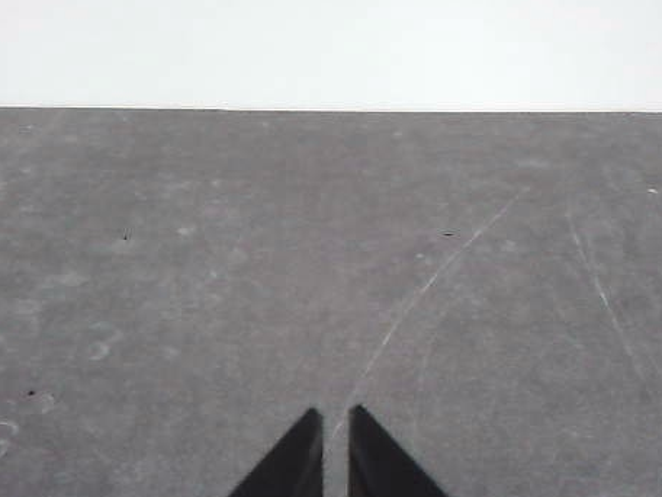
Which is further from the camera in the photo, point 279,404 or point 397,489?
point 279,404

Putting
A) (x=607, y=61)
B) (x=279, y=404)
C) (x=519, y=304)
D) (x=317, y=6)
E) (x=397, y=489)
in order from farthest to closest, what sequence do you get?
(x=607, y=61) > (x=317, y=6) > (x=519, y=304) > (x=279, y=404) > (x=397, y=489)

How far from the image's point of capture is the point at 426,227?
48.5cm

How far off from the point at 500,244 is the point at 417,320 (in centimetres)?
12.0

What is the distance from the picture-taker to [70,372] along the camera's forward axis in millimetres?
328

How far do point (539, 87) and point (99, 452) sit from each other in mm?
589

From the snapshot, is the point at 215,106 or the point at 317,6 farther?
the point at 215,106

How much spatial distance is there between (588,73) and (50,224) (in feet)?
1.80

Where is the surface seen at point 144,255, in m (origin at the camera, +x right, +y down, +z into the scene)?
(-0.123, 0.004, 0.433)

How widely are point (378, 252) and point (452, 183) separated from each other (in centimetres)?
14.2

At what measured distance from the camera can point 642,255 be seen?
461mm

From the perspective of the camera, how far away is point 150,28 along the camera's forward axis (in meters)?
0.65

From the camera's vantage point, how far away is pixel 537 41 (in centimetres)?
67.8

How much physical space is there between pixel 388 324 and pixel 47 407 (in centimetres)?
18.3

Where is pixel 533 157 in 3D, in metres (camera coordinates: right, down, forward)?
(0.191, -0.086, 0.622)

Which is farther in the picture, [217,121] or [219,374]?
[217,121]

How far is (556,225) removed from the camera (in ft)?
1.63

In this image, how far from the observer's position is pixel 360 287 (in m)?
0.41

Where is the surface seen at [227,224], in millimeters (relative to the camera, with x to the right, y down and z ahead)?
(-75, -17, 476)

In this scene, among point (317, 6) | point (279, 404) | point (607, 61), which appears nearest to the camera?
point (279, 404)

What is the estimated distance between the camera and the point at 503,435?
0.991 ft

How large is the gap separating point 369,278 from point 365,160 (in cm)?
20.7

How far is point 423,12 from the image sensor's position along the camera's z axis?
657 millimetres
